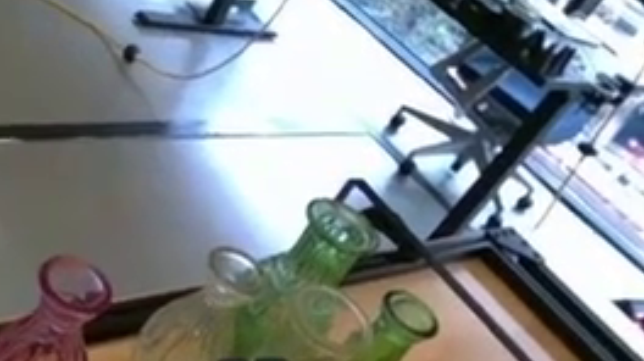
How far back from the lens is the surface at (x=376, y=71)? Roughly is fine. 359 centimetres.
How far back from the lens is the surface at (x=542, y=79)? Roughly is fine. 215 centimetres.
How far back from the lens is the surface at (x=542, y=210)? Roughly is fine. 329 centimetres.
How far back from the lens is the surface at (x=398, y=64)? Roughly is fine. 369 centimetres.
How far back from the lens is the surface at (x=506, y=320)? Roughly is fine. 88 centimetres.
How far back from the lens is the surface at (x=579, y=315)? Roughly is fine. 94 centimetres.
